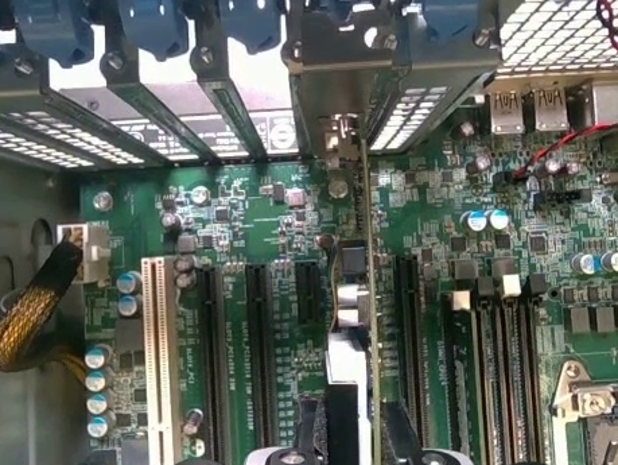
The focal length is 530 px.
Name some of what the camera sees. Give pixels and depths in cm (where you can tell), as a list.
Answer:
- gpu (348, 290)
- blue clips (248, 2): 10.4 cm
- yellow sleeved cable (35, 318)

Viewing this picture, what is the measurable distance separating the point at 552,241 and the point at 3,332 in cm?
20.7

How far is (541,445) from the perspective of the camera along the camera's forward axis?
0.721ft

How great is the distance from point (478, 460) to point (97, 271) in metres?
0.173

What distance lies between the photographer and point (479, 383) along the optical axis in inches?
8.65

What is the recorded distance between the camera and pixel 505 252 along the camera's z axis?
0.735ft

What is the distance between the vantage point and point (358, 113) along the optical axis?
15.5cm

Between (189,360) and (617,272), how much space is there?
0.184 m

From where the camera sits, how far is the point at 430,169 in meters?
0.225

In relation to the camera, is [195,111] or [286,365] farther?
[286,365]

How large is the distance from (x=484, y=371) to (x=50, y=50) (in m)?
0.193

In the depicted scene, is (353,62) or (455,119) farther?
(455,119)

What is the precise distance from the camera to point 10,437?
0.595ft

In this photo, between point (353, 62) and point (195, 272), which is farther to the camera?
point (195, 272)

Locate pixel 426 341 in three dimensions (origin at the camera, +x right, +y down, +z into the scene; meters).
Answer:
(0.049, 0.046, 0.223)

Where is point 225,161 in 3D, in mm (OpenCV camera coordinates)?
(-35, -30, 222)

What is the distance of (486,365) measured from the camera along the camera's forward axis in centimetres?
22.0

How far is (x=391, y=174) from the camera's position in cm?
22.6
